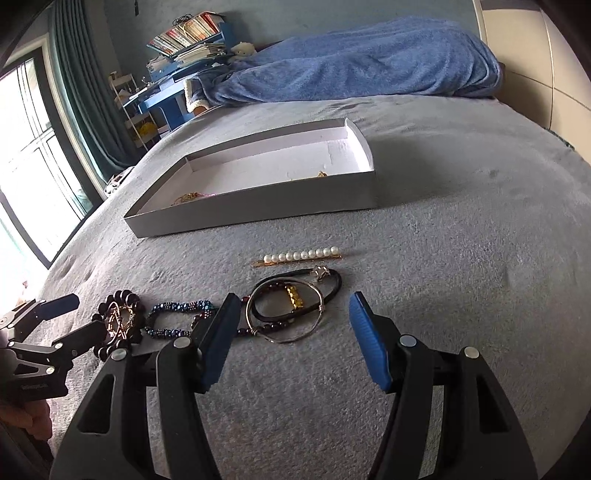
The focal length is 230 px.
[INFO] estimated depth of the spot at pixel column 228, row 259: 18.7 cm
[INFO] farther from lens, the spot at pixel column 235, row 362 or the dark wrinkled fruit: Not in this picture
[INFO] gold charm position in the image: column 296, row 301
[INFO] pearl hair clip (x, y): column 301, row 256
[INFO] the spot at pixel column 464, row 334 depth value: 9.6 cm
